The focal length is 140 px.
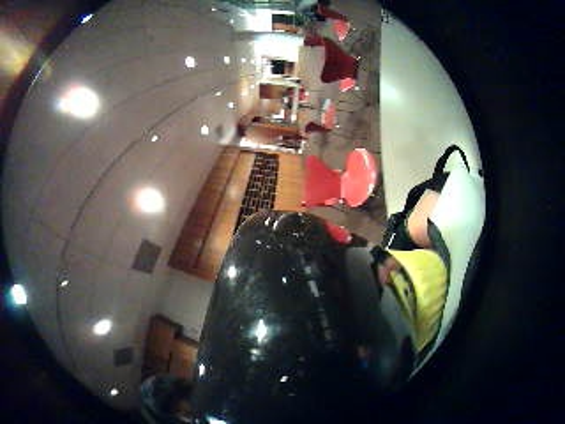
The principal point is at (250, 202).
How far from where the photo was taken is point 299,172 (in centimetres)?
377.8

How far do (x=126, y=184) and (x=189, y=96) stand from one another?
79.86 inches

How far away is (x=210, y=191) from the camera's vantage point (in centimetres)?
356.4

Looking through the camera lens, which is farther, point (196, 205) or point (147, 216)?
point (196, 205)

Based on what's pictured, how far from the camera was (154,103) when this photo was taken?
1.449 meters

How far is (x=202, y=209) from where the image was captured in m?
3.306

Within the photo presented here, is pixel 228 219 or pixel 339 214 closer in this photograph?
pixel 339 214

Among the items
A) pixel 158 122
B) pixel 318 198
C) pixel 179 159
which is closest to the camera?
pixel 318 198

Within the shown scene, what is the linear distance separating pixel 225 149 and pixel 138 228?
360.5cm

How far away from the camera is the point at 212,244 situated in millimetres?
2880

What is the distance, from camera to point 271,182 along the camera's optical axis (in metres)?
3.681

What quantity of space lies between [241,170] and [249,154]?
76.2 centimetres

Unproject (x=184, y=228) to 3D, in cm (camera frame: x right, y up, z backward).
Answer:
(-158.8, -63.1, -305.7)

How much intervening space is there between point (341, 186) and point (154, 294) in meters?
3.744

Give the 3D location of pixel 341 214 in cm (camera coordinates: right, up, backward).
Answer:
(124.8, -16.6, -166.0)

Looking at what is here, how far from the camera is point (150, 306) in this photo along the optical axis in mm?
2025

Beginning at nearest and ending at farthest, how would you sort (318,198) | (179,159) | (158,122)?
(318,198), (158,122), (179,159)

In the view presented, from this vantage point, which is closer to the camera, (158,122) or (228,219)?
(158,122)

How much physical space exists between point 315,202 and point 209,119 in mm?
3289

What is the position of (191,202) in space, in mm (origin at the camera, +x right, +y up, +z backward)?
(-1472, 8, -3248)

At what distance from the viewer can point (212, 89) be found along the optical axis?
2.673 meters

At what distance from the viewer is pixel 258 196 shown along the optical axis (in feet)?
11.404

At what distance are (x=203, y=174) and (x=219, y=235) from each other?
172.1cm
